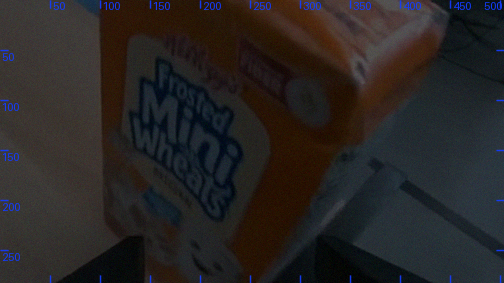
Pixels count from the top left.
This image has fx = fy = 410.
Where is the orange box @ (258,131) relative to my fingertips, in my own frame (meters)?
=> 0.004 m to the right / 0.033 m up / 0.002 m back.
